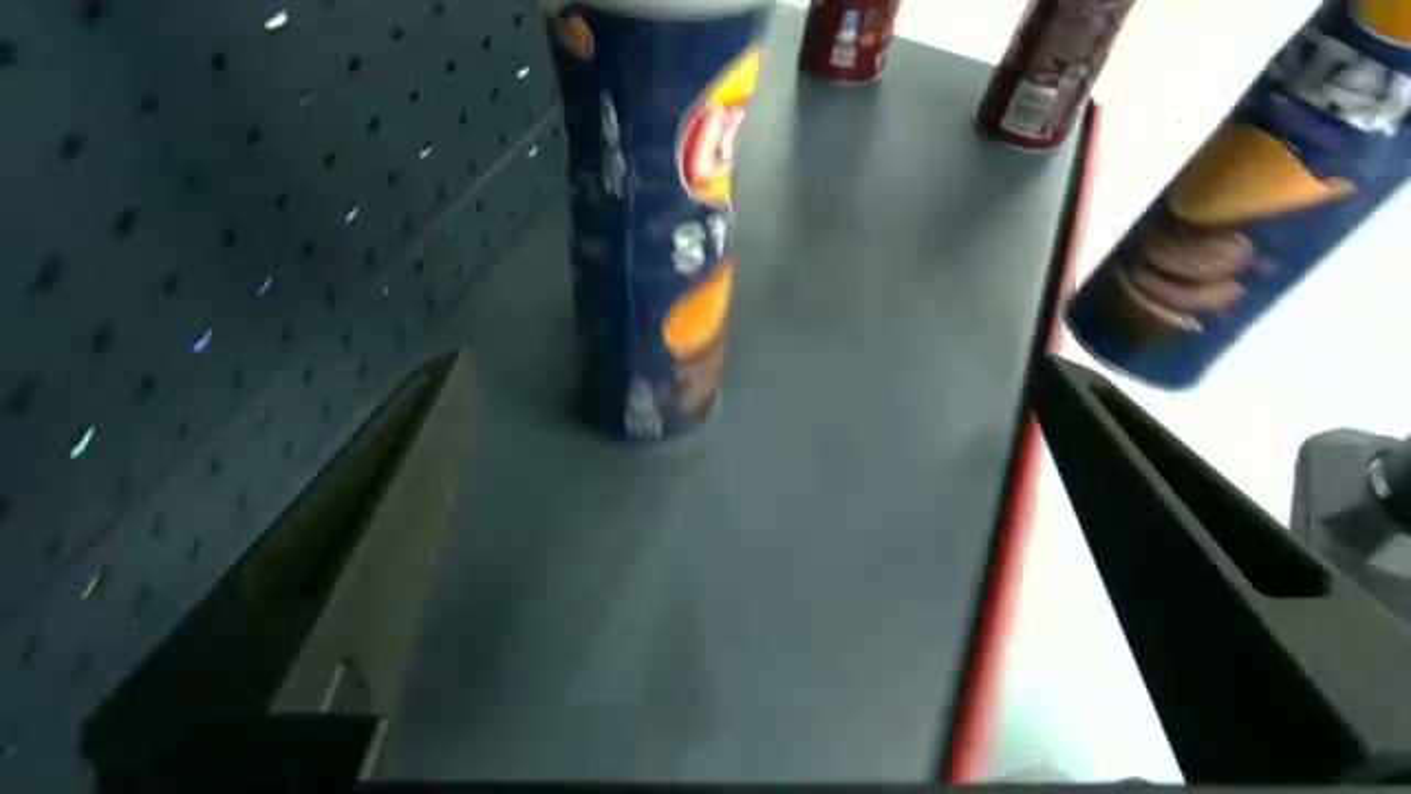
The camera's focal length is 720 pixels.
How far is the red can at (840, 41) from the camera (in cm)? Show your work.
Physical span ≈ 6.3 cm
Edges: (803, 41), (891, 41)
Span in pixels = 891 - 803 = 88 px
Depth = focal length · physical span / span in pixels = 720 · 6.3 / 88 = 51.5 cm
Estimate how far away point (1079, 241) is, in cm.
44.3
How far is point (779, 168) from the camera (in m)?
0.472
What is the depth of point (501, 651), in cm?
28.1
